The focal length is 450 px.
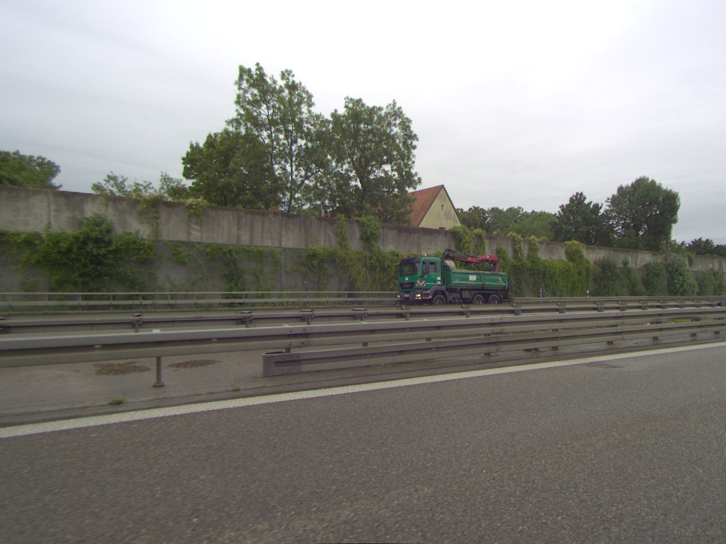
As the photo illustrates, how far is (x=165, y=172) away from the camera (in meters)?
70.0

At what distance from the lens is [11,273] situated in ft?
72.4

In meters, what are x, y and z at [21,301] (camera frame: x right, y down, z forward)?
(-15.75, 1.31, 20.70)

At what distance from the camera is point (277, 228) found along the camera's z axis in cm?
2987

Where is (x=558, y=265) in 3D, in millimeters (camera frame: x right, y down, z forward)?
(20495, -635, 46599)

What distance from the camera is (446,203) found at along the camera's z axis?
158 feet

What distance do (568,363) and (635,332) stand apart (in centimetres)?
454

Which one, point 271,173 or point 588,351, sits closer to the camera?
point 588,351

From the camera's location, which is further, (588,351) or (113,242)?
(113,242)

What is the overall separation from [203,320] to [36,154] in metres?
59.3

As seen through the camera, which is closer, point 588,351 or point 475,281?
point 588,351

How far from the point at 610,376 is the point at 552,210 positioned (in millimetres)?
76247

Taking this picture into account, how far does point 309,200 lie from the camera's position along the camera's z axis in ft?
112

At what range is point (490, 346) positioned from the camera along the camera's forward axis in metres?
8.50

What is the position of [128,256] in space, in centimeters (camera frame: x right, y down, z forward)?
(-1268, -81, 2426)

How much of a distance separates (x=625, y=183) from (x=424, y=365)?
249 feet

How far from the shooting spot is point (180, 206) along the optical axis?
86.5 feet

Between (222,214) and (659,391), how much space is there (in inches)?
1016

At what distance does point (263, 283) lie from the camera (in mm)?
28716

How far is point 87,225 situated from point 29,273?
3506 mm

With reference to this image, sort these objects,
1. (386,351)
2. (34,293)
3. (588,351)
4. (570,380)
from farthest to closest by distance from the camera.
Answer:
(34,293), (588,351), (386,351), (570,380)

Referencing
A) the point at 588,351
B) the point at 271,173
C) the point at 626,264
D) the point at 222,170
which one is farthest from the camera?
the point at 626,264

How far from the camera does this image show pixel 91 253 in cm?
2337
